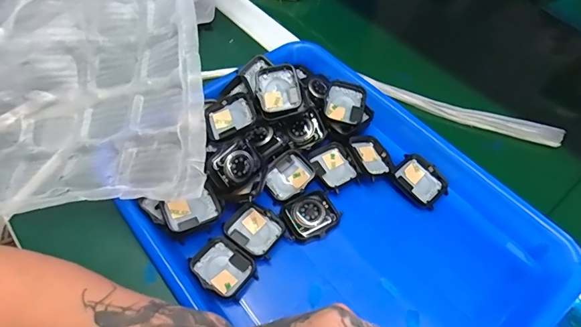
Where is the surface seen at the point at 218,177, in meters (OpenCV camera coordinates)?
(-0.057, 0.011, 0.313)

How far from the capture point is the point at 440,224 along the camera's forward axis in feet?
1.077

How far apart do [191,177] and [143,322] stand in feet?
0.374

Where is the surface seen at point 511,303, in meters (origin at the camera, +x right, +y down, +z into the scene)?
(0.161, 0.102, 0.290)

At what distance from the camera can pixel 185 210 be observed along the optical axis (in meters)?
0.318

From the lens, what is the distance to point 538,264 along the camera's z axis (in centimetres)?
29.9

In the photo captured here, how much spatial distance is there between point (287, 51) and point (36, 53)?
0.233 metres

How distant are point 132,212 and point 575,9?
0.621m

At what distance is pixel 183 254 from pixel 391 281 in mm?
161

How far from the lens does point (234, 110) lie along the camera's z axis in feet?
1.124

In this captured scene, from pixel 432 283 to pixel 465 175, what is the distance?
10.3cm

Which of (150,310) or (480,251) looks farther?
(480,251)

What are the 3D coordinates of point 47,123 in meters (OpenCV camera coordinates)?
(-0.231, -0.038, 0.376)

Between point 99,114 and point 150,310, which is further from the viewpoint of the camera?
point 99,114

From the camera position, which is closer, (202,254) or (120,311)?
(120,311)

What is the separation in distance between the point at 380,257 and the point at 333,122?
127 mm

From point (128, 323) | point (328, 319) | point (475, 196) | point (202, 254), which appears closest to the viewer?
point (328, 319)

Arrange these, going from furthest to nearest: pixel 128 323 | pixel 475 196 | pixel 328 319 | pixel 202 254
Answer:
pixel 475 196 → pixel 202 254 → pixel 128 323 → pixel 328 319

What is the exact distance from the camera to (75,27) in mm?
366

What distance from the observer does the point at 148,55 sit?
0.356 metres

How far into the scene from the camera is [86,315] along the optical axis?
22.2 centimetres

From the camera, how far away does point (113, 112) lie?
35.0cm

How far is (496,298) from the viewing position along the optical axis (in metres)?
0.294
